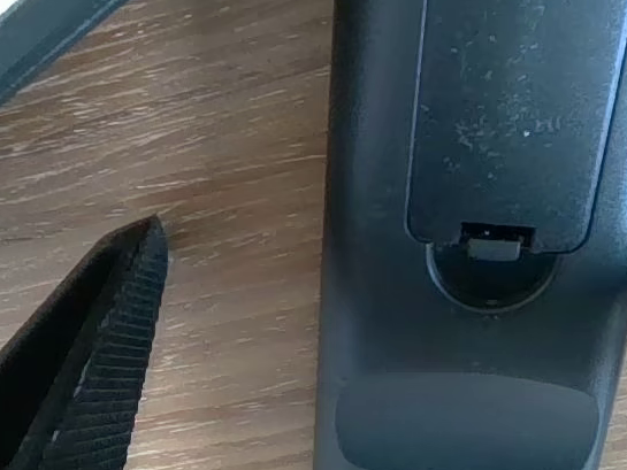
In camera coordinates, the black remote control at (506,71) has a depth of 4in.
Seen from the camera, the spot at (509,152) lies at a depth of 4in.
The distance between the lens and the spot at (124,113) is 5in.
The scene depth at the spot at (625,9) is 4in.
The camera's distance to the spot at (327,464) comes out to 5in.
The black remote control at (506,71) and the spot at (511,413) sit about 2in from each other.
The range from the camera to the spot at (511,413) is 4in.
Out of the spot at (548,160) and the spot at (207,237), the one further from the camera is the spot at (207,237).
